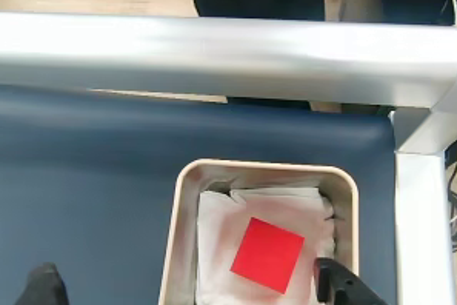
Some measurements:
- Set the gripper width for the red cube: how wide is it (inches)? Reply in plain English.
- Just about 1.1 inches.
